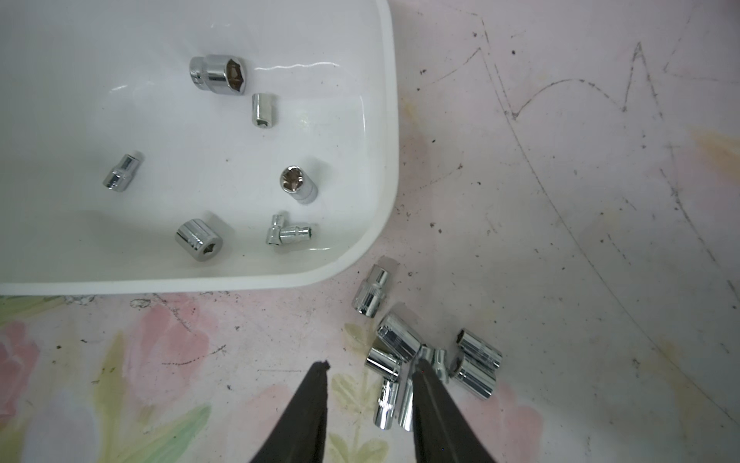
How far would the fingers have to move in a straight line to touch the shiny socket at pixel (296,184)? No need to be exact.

11 centimetres

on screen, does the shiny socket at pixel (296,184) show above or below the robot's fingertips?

above

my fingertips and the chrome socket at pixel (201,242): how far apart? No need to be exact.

14 centimetres

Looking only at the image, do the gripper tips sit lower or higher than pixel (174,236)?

lower

